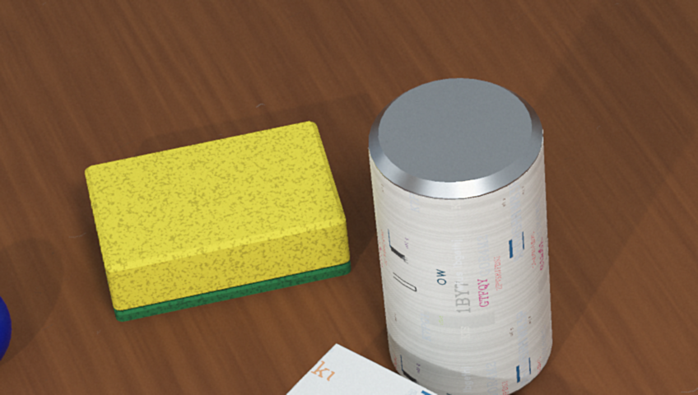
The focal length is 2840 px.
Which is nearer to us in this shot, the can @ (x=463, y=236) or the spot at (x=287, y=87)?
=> The can @ (x=463, y=236)
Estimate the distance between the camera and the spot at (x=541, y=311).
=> 111.5 cm
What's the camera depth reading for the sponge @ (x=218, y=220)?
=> 117.2 cm
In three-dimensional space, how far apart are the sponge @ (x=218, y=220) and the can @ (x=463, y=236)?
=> 14.7 cm
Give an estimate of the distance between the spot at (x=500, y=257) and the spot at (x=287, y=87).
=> 23.2 cm
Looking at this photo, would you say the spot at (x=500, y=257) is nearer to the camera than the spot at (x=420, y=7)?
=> Yes
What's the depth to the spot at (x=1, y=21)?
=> 132.7 cm
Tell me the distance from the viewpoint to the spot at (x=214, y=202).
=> 118.0 cm
